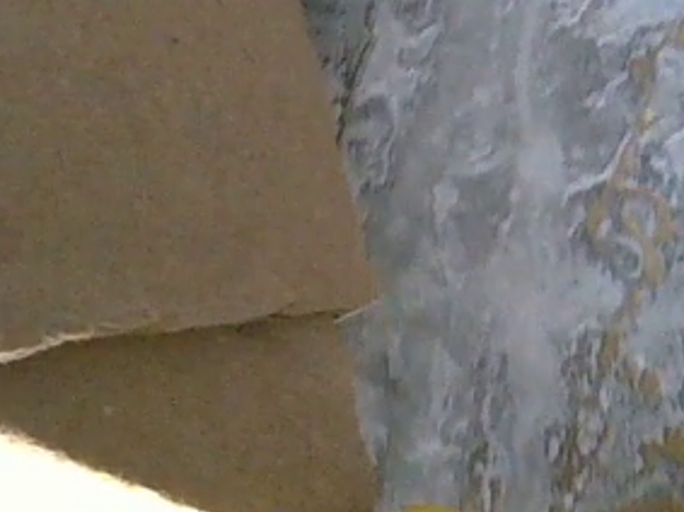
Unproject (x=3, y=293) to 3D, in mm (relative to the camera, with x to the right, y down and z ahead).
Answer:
(-23, 3, 66)

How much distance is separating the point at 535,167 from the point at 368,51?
0.027 m

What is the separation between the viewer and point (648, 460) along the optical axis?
0.100 m

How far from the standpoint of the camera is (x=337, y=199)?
10.0cm

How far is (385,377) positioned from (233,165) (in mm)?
41

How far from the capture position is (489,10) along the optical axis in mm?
109

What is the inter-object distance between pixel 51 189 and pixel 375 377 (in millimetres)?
57

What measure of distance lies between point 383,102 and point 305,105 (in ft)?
0.063

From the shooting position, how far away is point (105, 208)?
7.5 centimetres

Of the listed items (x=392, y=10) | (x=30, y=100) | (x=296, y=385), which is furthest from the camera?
(x=392, y=10)

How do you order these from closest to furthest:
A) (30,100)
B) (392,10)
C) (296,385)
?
(30,100)
(296,385)
(392,10)

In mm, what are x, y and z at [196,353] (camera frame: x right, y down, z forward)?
(-13, 8, 84)

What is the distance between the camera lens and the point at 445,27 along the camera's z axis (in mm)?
112

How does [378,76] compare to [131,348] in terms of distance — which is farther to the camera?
[378,76]

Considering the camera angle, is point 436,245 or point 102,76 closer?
point 102,76

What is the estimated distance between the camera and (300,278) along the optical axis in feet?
0.303

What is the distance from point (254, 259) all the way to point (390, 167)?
0.034 meters

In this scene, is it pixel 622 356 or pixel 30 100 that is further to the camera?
pixel 622 356

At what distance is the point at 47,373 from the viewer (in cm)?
7.1

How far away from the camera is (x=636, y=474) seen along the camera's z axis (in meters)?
0.101

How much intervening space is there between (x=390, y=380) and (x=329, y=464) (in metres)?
0.024

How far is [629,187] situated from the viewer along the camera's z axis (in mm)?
100

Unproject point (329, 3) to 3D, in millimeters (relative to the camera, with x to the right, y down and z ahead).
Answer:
(-2, -33, 121)
